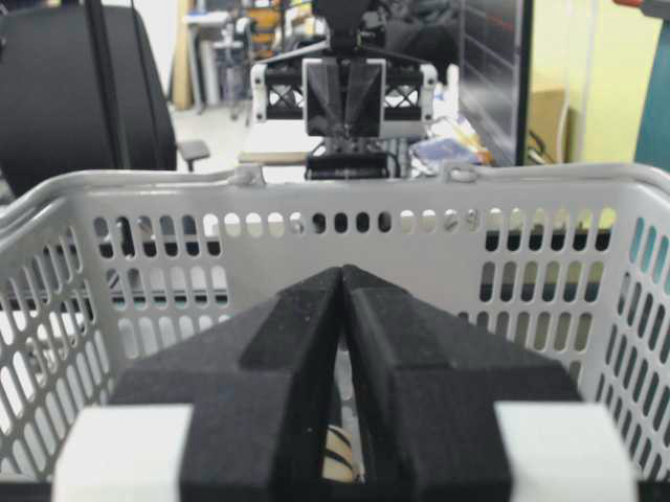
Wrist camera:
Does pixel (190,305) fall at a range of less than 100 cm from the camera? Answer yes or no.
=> Yes.
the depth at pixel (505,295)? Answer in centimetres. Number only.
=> 40.3
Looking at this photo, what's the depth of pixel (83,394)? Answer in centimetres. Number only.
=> 37.9
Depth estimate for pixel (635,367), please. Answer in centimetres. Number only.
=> 36.4
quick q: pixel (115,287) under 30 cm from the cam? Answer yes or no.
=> No.
